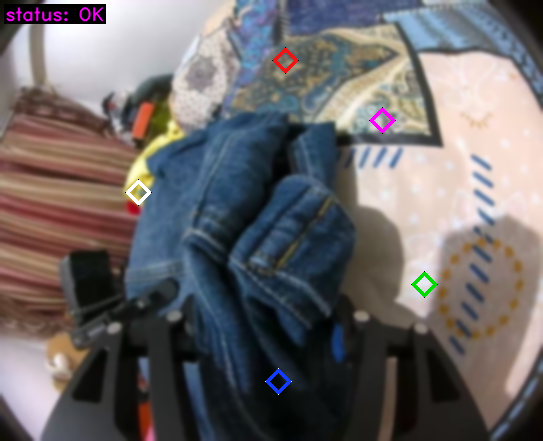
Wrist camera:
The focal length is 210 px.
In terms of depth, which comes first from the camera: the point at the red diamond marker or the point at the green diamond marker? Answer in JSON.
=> {"answer": "point at the green diamond marker"}
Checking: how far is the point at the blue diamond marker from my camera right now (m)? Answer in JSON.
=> {"answer_m": 0.072}
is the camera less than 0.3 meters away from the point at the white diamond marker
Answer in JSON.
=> {"answer": false}
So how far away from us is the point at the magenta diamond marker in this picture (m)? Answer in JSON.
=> {"answer_m": 0.100}
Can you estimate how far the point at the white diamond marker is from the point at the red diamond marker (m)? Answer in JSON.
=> {"answer_m": 0.527}
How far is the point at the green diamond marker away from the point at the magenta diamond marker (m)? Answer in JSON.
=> {"answer_m": 0.095}
